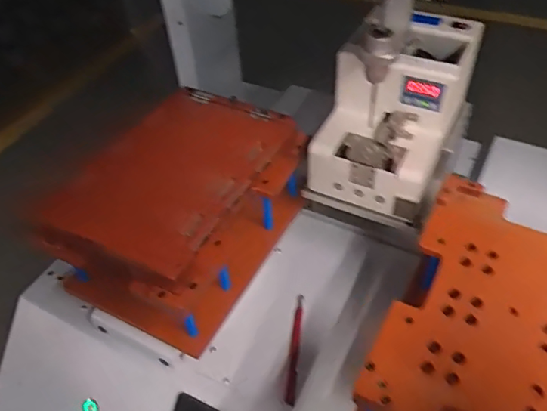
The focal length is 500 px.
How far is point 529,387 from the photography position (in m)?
0.397

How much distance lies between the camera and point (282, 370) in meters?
0.546

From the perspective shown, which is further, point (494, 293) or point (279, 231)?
point (279, 231)

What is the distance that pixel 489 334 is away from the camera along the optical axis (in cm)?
43.0

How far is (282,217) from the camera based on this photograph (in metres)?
0.637

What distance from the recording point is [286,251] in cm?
66.3

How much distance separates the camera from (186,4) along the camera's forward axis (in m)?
0.692

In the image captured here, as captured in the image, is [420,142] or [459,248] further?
[420,142]

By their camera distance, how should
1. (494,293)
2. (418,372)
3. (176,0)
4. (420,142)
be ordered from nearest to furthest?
(418,372) < (494,293) < (420,142) < (176,0)

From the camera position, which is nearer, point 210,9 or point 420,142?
point 420,142

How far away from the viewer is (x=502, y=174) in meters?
0.706

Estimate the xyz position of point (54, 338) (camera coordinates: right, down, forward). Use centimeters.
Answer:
(-26.6, 16.1, 60.6)

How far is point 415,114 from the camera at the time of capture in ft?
1.811

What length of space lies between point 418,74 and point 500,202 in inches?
6.29

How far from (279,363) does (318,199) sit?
19.5 centimetres

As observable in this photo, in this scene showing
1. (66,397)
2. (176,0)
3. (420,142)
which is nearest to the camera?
(420,142)

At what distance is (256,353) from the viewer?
0.560 m

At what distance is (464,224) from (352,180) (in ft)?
0.406

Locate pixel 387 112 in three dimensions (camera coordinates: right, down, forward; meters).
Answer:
(0.129, -0.104, 0.562)

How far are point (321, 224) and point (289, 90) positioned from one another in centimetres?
27.8

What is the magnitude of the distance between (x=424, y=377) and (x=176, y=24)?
569 millimetres

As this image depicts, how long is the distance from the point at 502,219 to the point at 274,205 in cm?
25.9

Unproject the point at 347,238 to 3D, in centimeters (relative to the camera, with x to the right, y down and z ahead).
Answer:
(10.0, 4.5, 67.7)
